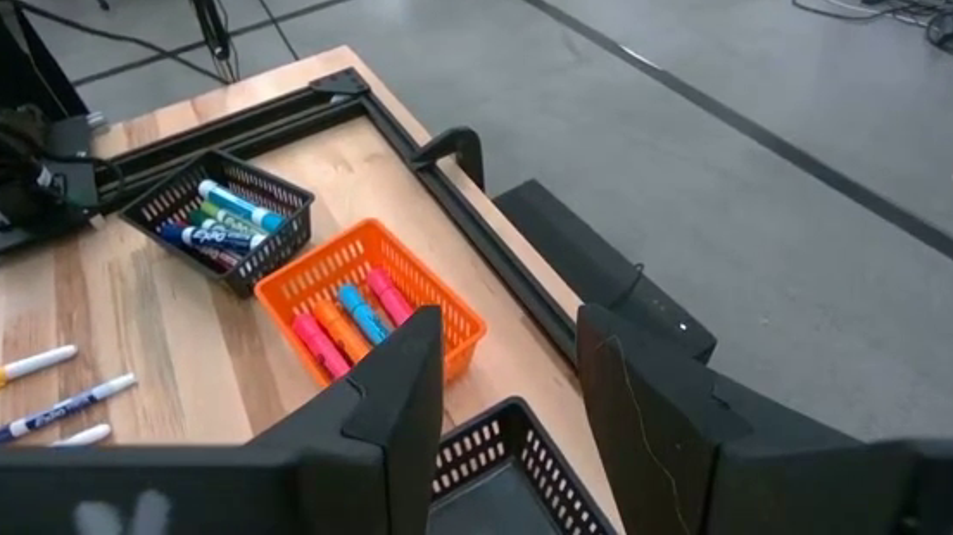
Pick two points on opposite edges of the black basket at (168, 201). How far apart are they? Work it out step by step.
Physical size ≈ 10.8 cm
Opposite edges: (190, 262), (255, 167)
Size in the image = √((255 - 190)² + (262 - 167)²) = 115 px
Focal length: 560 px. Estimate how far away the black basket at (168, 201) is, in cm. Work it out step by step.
Distance from the camera = focal length · physical size / size in the image = 560 · 10.8 / 115 = 52.6 cm
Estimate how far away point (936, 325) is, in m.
1.336
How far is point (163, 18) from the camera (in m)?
2.901
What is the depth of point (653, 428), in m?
0.073
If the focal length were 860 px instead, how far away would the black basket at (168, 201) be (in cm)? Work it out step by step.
Distance from the camera = focal length · physical size / size in the image = 860 · 10.8 / 115 = 80.8 cm
